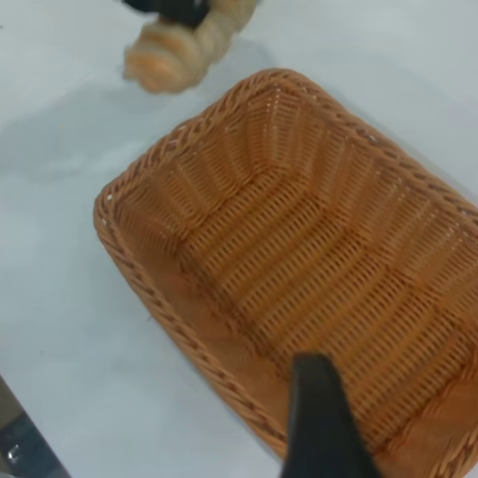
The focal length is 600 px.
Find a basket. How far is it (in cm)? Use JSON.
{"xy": [105, 213], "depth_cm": 43.1}
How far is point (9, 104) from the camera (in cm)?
59.9
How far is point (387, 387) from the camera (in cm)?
43.2
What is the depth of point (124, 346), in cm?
48.4
